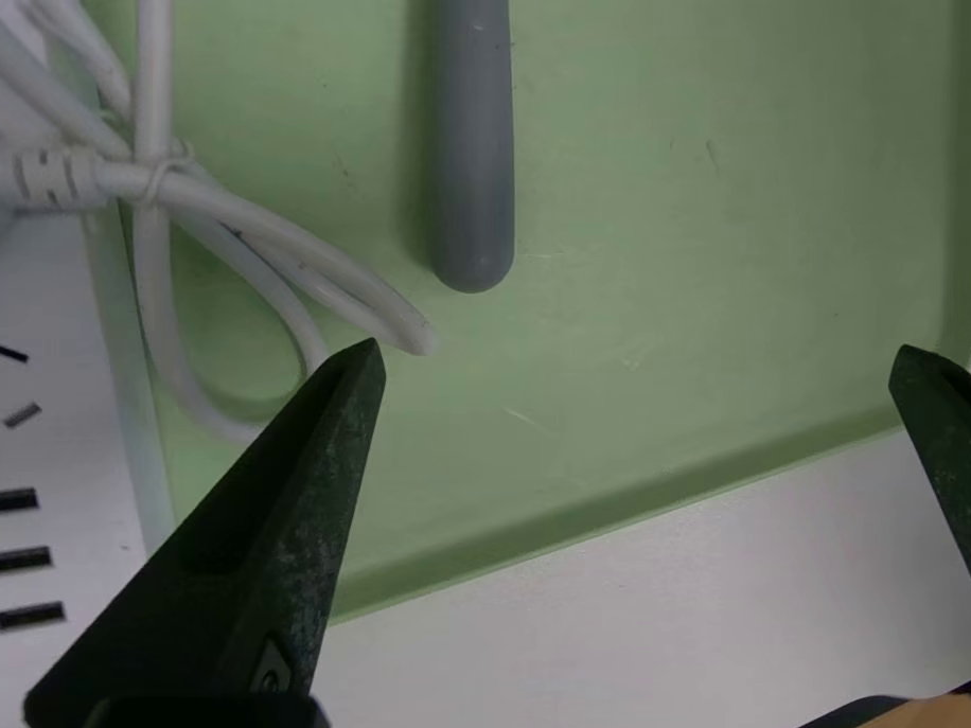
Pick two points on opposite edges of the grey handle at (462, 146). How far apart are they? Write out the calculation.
Actual size ≈ 2.0 cm
Endpoints: (434, 146), (512, 146)
Size in pixels = 512 - 434 = 78 px
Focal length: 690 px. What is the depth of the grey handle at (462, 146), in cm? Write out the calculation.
Distance from the camera = focal length · actual size / size in pixels = 690 · 2.0 / 78 = 17.7 cm
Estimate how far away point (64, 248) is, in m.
0.136
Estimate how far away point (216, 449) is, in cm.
18.5
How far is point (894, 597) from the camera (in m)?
0.313
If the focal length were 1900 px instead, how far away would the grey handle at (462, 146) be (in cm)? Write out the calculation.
Distance from the camera = focal length · actual size / size in pixels = 1900 · 2.0 / 78 = 48.7 cm
